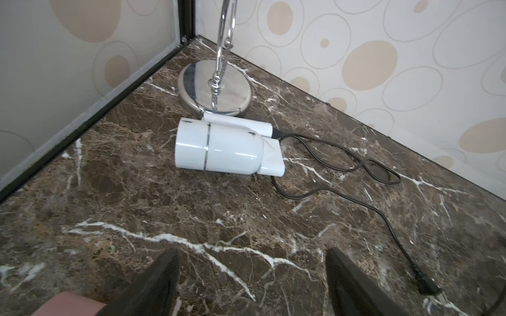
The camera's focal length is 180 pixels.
- Find the gripper displacement, left-right and up-down in the camera view, that aligns it with the black plug seen at (427,286).
(1) 274 mm left and 203 mm down
(2) 274 mm right and 203 mm up
(3) 274 mm left and 203 mm up
(4) 274 mm right and 203 mm down
- 4
- 200 mm forward along the gripper axis — would that still leave it short of the black plug seen at (427,286)?
(1) Yes
(2) No
- 2
